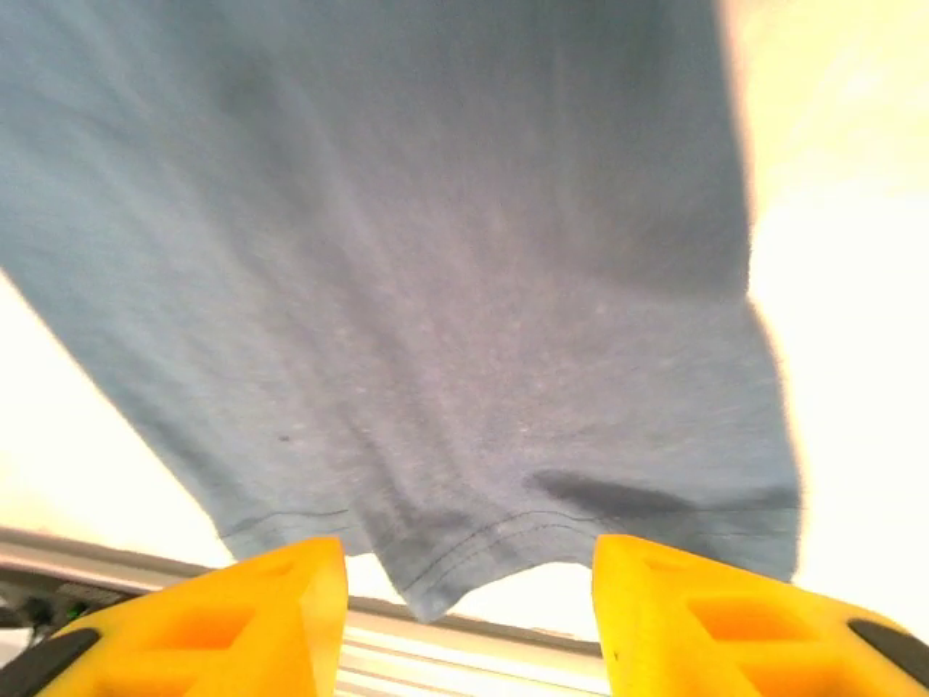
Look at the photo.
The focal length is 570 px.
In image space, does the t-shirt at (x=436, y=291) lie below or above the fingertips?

above

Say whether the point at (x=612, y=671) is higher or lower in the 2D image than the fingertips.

lower

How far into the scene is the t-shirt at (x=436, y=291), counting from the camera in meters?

0.151 m

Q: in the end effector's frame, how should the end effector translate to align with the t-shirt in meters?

0.008 m to the left, 0.020 m up

